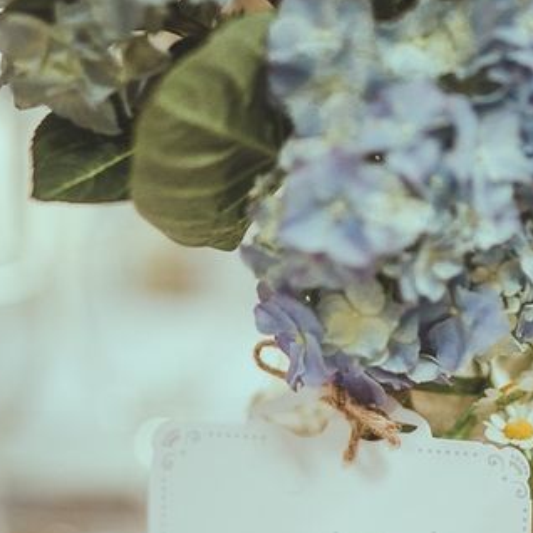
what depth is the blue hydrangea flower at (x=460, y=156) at 449 mm
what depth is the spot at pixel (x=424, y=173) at 448 mm
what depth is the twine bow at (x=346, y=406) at 531 mm
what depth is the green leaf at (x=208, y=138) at 470 mm
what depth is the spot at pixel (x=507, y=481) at 540 mm
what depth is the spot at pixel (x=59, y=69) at 473 mm
